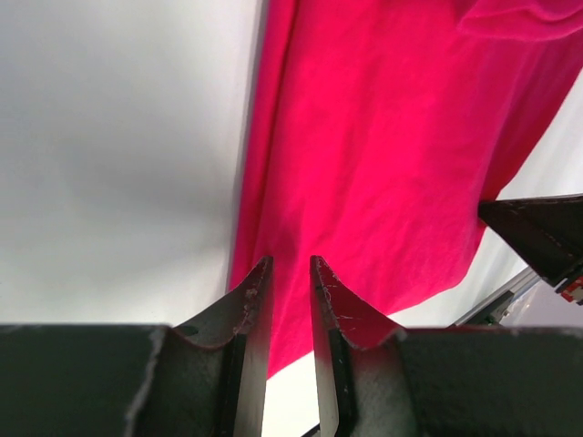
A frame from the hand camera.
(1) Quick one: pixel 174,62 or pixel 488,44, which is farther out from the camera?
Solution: pixel 488,44
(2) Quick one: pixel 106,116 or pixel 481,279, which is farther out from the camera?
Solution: pixel 481,279
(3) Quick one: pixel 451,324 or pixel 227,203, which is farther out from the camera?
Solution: pixel 451,324
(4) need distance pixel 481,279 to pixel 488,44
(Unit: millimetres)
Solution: approx. 321 millimetres
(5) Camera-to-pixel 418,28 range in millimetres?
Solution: approx. 151 millimetres
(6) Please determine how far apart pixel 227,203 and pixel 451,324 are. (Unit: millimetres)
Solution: approx. 403 millimetres
